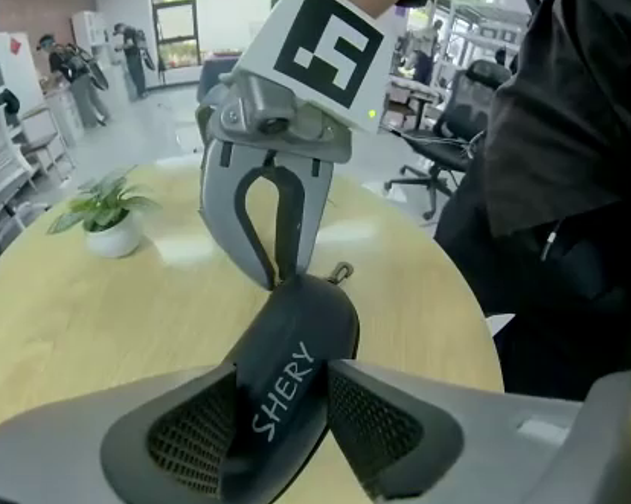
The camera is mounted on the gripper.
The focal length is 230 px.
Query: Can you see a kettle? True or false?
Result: False.
Query: Locate the case and estimate the distance from the camera (centimetres). Answer "null" if you can't see it.
Result: x=293, y=364, 11.8 cm
Query: Say which is more distant from the camera: the surface at x=310, y=166 or the surface at x=253, y=404. Reply in plain English.
Result: I'd go with the surface at x=310, y=166.
